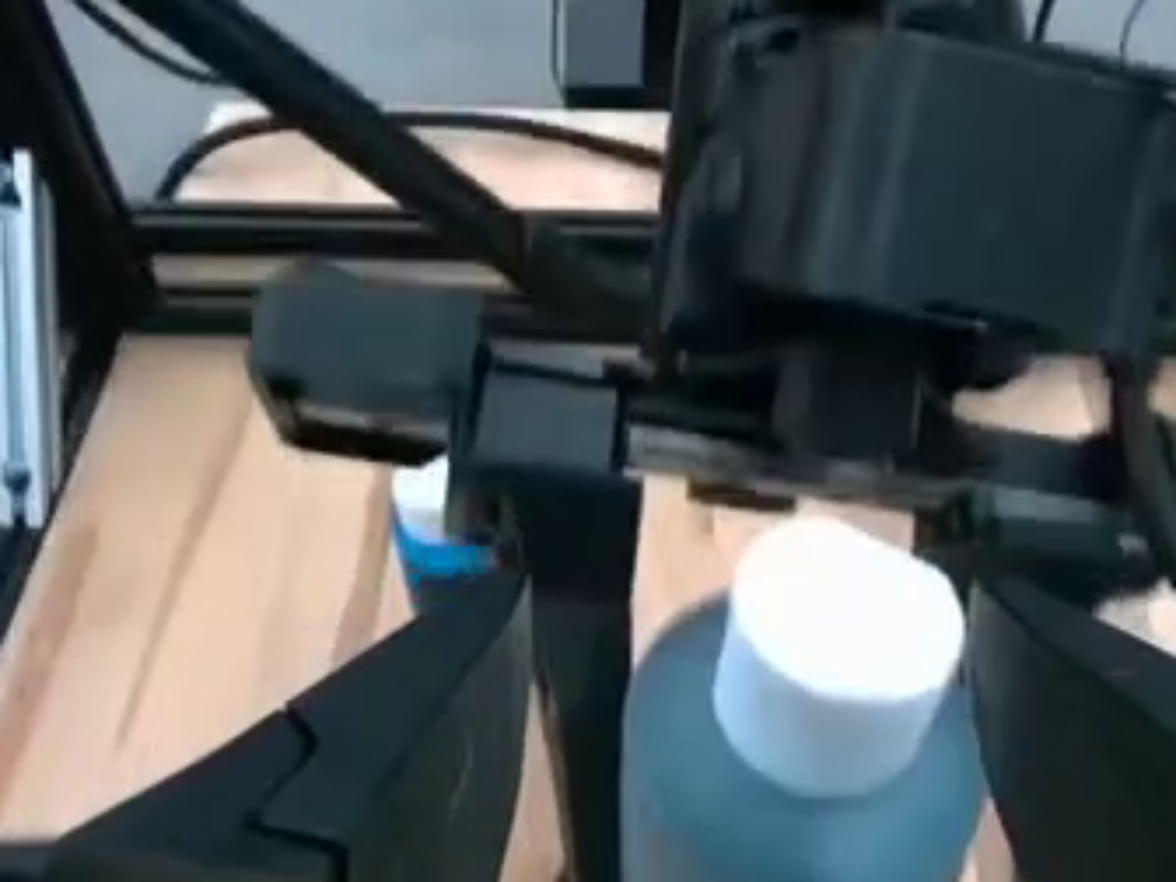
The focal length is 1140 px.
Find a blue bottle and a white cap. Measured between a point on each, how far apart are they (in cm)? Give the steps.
Blue bottle: pixel (803, 782), depth ≈ 13.4 cm
White cap: pixel (841, 645), depth ≈ 12.8 cm
Difference across the image ≈ 1.8 cm
Depth difference = 13.4 - 12.8 = 0.6 cm
Total distance = √(difference across the image² + depth difference²) = √(1.8² + 0.6²) = 1.9 cm
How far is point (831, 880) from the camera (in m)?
0.132
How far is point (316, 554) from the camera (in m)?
0.465
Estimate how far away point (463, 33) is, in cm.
216.7
